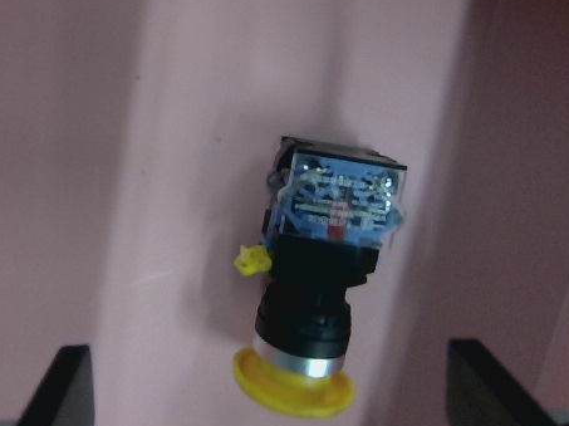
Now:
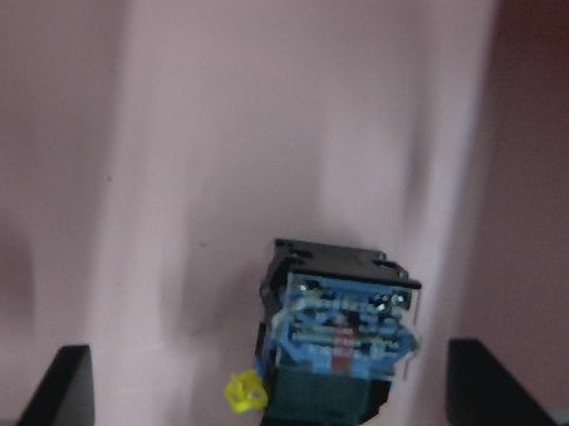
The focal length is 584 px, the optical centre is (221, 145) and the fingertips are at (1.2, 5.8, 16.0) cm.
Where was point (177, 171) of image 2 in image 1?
[198, 74]
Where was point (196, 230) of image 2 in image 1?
[213, 127]
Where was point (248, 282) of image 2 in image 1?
[257, 174]
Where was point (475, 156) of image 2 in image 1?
[460, 69]
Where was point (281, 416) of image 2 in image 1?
[283, 279]
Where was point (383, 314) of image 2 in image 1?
[374, 192]
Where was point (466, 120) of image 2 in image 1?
[454, 37]
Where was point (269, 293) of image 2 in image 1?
[275, 179]
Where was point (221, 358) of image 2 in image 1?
[231, 240]
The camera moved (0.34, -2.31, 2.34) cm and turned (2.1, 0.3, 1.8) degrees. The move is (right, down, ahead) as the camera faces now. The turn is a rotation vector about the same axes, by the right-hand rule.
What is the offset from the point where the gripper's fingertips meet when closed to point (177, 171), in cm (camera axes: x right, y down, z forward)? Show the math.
Same point in image 1: (198, 74)
Lens distortion: small
Corrected for the turn = (198, 74) rotated by (-2.1, -0.3, -1.8) degrees = (193, 96)
Parallax in y = 96 - 171 = -75 px
Pixels from centre = 96 - 145 = -49 px
Depth = (focal length * move down - pixels from centre * move ahead) / parallax = (584 * (-2.31) - (-49) * 2.34) / (-75) = (-1349.04 - (-114.66)) / (-75) = -1234.38 / (-75) = 16.5 cm
Right of the camera = (x - centre x) * depth / focal length = (177 - 221) * 16.5 / 584 = -1.2 cm
Down from the camera = (y - centre y) * depth / focal length = (171 - 145) * 16.5 / 584 = 0.7 cm
From the fingertips = (right, down, depth) - fingertips = (-1.2, 0.7, 16.5) - (1.2, 5.8, 16.0) = (-2.4, -5.1, 0.5) cm
If I closed now, would that point be between the fingertips? no
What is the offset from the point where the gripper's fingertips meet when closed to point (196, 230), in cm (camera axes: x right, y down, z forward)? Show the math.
Same point in image 1: (213, 127)
Lens distortion: small
Corrected for the turn = (213, 127) rotated by (-2.1, -0.3, -1.8) degrees = (210, 149)
Parallax in y = 149 - 230 = -81 px
Pixels from centre = 149 - 145 = 4 px
Depth = (focal length * move down - pixels from centre * move ahead) / parallax = (584 * (-2.31) - 4 * 2.34) / (-81) = (-1349.04 - 9.36) / (-81) = -1358.4 / (-81) = 16.8 cm
Right of the camera = (x - centre x) * depth / focal length = (196 - 221) * 16.8 / 584 = -0.7 cm
Down from the camera = (y - centre y) * depth / focal length = (230 - 145) * 16.8 / 584 = 2.4 cm
From the fingertips = (right, down, depth) - fingertips = (-0.7, 2.4, 16.8) - (1.2, 5.8, 16.0) = (-1.9, -3.4, 0.8) cm
If I closed now, would that point be between the fingertips? no
